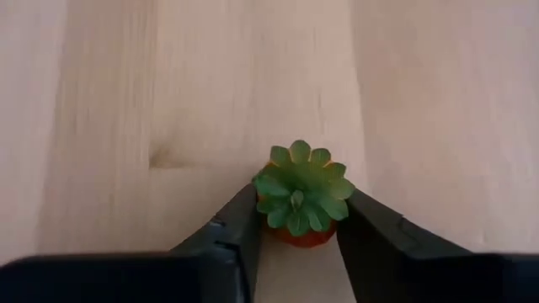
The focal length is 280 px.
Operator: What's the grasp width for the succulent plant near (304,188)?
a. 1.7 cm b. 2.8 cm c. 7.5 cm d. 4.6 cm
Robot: b.
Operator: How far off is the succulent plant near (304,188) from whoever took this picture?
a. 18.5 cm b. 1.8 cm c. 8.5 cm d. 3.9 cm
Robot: c.
